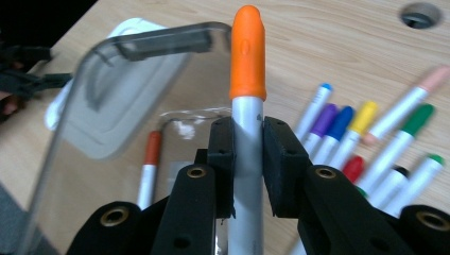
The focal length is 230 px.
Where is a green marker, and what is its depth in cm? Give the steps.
Location: (367, 183)
Edges: (389, 142), (402, 152)
Apparent span = √((402 - 389)² + (152 - 142)²) = 16 px
Actual span ≈ 1.7 cm
Distance from the camera = focal length × actual span / apparent span = 230 × 1.7 / 16 = 24.4 cm
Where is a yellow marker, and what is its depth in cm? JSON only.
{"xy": [366, 114], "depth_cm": 26.1}
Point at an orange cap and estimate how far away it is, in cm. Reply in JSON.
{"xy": [247, 32], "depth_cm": 10.2}
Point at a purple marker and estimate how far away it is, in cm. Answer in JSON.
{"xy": [324, 120], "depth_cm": 26.8}
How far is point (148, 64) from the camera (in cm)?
37.5
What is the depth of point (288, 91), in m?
0.310
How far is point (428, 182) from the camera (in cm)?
22.9
